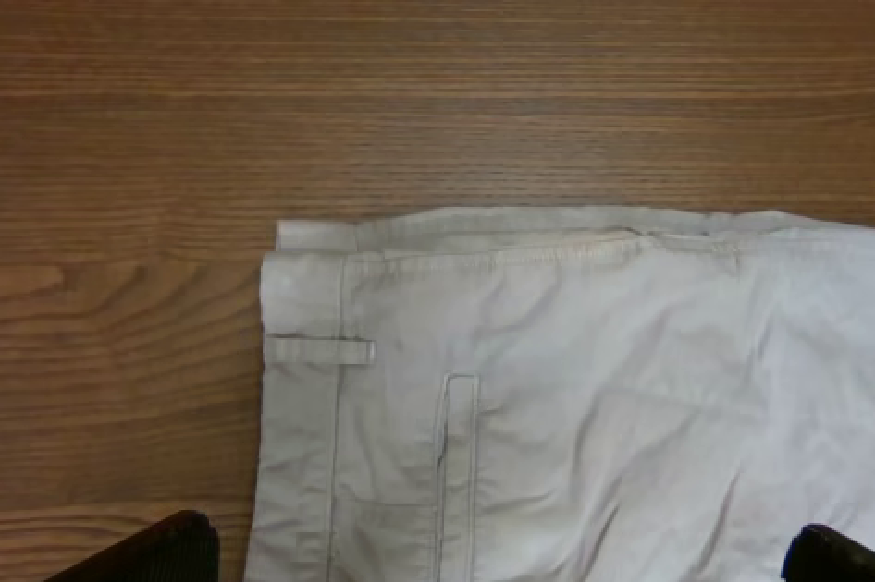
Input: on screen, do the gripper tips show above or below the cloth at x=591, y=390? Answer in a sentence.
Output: In the camera image, the gripper tips are below the cloth at x=591, y=390.
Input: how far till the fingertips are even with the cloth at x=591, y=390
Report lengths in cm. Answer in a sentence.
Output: The along-axis distance from the fingertips to the cloth at x=591, y=390 works out to 21.4 cm.
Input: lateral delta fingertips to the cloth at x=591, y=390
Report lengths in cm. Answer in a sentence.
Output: To line the gripper up with the cloth at x=591, y=390, it needs to move 4.7 cm right.
